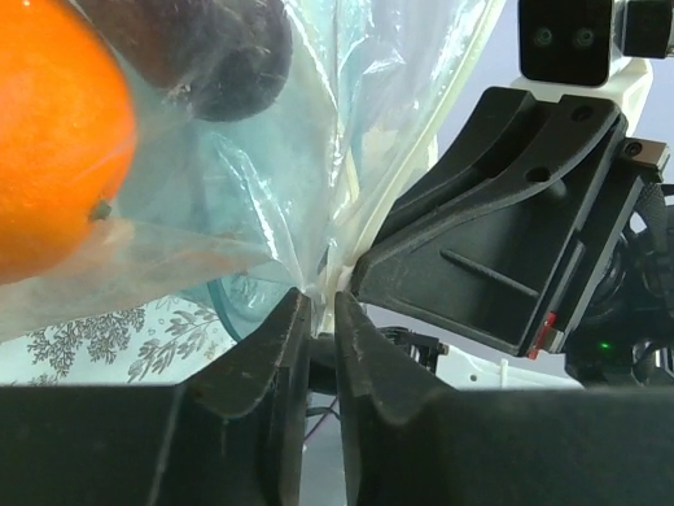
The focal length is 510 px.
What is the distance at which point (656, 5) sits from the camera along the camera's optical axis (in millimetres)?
194

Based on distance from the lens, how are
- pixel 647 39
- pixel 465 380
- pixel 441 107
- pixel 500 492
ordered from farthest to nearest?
pixel 465 380
pixel 647 39
pixel 441 107
pixel 500 492

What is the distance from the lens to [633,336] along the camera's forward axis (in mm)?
277

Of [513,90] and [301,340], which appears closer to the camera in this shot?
[301,340]

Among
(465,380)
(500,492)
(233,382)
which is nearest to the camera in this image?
(500,492)

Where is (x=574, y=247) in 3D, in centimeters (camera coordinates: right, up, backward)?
(8.8, 0.2, -19.0)

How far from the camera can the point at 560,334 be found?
0.193 metres

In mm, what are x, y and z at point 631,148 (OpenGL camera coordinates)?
(113, 40, -195)

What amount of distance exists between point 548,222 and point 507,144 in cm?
3.5

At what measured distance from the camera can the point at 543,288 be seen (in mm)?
186

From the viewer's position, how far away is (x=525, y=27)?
223 mm

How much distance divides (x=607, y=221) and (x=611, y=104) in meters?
0.044

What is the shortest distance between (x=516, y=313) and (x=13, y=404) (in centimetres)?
18.0

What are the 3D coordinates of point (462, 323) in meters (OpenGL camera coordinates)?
(0.045, -0.025, -0.183)

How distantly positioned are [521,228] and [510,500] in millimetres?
176

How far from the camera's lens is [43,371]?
0.763 feet

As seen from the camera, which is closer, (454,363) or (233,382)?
(233,382)

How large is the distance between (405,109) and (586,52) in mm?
118

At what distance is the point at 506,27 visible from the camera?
0.712m

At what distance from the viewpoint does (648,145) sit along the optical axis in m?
0.190

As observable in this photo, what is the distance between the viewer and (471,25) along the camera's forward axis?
0.139 meters

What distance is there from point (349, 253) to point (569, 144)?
0.094 metres
